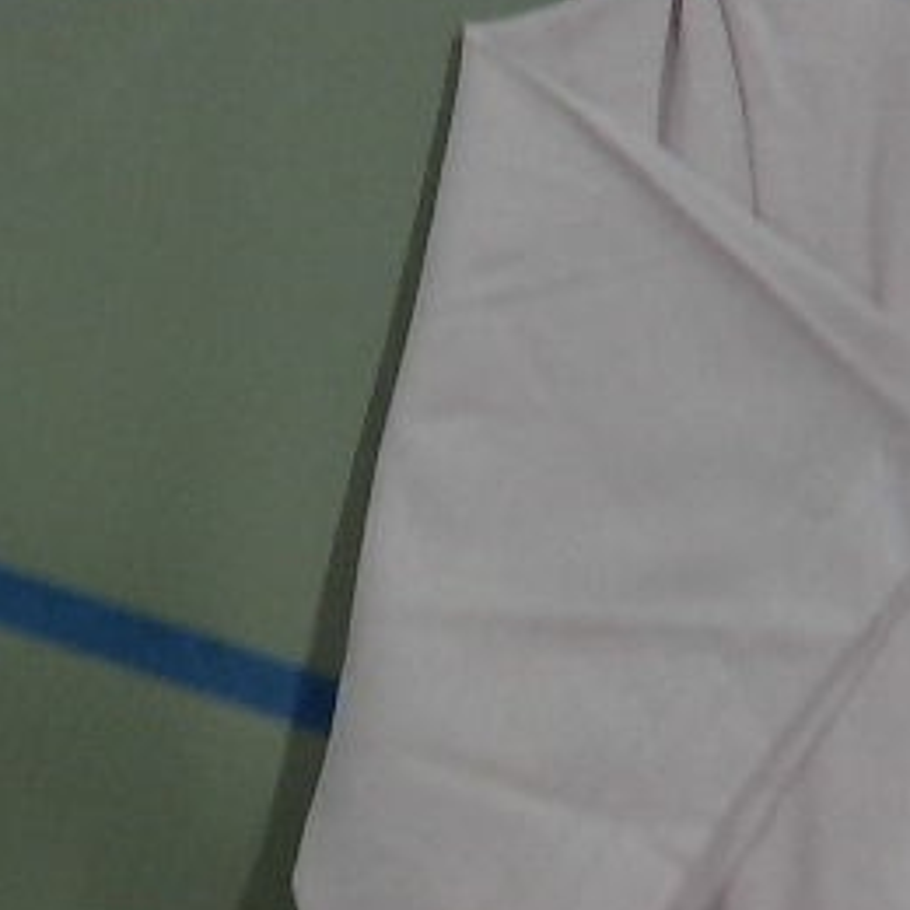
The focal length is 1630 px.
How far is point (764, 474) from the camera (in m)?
0.31
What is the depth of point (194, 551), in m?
0.29
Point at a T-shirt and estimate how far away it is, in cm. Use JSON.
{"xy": [876, 890], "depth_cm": 28.2}
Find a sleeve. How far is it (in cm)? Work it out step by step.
Location: (673, 470)
Endpoints: (369, 524), (876, 629)
Apparent size = √((876 − 369)² + (629 − 524)²) = 518 px
Actual size ≈ 9.5 cm
Depth = focal length × actual size / apparent size = 1630 × 9.5 / 518 = 29.9 cm
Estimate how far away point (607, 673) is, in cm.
28.9
